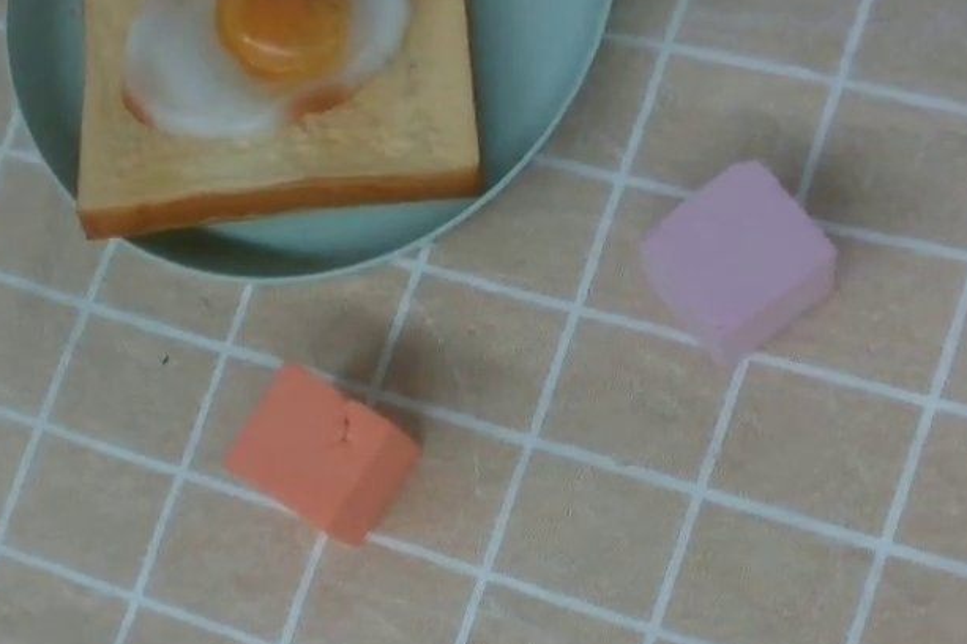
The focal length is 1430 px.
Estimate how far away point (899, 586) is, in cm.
36.7
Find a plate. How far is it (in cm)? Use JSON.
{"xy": [556, 33], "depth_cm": 40.9}
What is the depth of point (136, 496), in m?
0.426
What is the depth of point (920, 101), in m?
0.388
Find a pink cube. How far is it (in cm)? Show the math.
Location: (737, 254)
Opposite edges: (674, 313), (804, 210)
Size in the image = √((804 - 674)² + (313 - 210)²) = 166 px
Physical size ≈ 4.0 cm
Depth = focal length · physical size / size in the image = 1430 · 4.0 / 166 = 34.5 cm
